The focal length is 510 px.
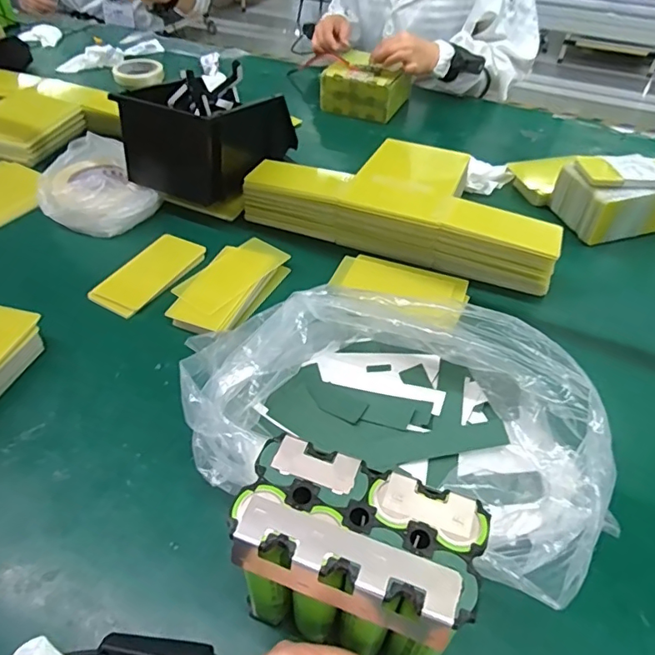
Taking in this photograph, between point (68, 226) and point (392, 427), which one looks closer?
point (392, 427)

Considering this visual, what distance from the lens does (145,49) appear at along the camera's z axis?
3.875ft

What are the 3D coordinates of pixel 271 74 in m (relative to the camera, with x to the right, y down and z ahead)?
(-0.124, -0.559, 1.118)

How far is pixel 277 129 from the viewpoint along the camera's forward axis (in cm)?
76.5

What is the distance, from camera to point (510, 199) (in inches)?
30.75

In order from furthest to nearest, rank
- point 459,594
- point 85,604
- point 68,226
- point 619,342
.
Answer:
point 68,226, point 619,342, point 85,604, point 459,594

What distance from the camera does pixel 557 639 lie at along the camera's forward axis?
1.198 feet

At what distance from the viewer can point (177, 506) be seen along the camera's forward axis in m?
0.431

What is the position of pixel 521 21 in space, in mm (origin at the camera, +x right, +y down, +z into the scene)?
(371, -586, 967)

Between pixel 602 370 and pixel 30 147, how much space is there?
2.887 ft

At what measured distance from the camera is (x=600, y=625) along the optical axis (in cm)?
37.0

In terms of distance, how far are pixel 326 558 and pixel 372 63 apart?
2.972 feet

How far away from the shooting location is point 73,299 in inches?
24.04

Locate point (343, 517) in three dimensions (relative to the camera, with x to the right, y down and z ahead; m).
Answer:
(0.009, 0.106, 0.281)

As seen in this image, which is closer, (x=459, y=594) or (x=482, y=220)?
(x=459, y=594)

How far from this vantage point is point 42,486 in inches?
17.10

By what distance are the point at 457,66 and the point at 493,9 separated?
0.118 metres

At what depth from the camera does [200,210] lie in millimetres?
731

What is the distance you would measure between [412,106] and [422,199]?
21.49 inches

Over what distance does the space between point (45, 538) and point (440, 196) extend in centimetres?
57.2

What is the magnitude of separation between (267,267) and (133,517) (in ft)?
1.046

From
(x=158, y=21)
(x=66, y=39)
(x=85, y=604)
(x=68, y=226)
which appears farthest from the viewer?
(x=158, y=21)

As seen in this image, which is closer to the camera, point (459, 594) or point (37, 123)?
point (459, 594)
